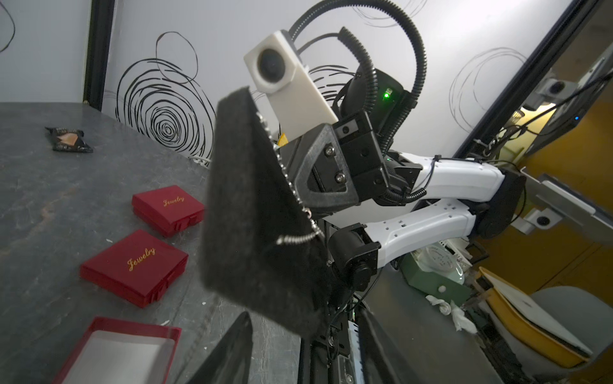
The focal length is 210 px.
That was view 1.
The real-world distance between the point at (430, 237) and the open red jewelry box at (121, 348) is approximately 45.7 cm.
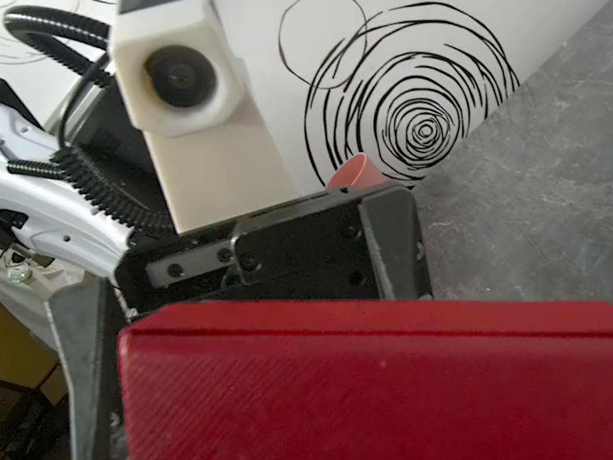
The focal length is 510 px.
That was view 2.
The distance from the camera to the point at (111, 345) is 16.7 cm.
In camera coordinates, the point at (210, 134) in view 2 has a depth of 18.6 cm.
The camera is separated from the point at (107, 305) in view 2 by 17.5 cm.
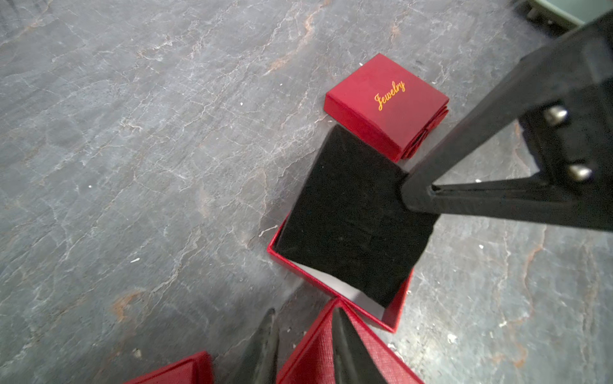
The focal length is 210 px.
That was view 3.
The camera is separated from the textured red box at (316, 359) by 10.3 cm.
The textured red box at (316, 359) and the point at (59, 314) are 15.9 cm apart.
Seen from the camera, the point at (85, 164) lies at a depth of 17.3 cm.
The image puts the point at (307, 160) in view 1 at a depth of 13.6 cm.
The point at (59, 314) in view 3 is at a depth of 13.2 cm.
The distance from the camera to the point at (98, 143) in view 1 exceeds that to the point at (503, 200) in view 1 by 11.7 cm.
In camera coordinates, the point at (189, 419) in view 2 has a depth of 7.5 cm.
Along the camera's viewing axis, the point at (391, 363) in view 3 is 10.3 cm out.
